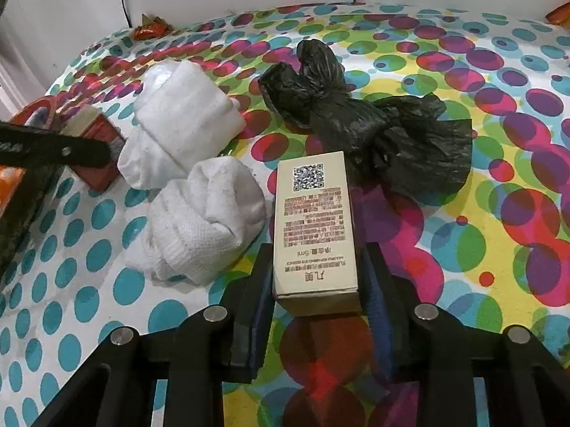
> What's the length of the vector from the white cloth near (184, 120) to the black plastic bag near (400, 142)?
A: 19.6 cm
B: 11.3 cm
B
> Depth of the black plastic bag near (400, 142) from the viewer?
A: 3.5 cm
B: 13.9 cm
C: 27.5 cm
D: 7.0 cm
B
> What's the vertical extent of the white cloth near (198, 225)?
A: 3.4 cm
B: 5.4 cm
A
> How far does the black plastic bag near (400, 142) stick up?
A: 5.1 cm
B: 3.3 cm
B
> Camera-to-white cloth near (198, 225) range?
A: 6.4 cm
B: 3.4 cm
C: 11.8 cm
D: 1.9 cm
C
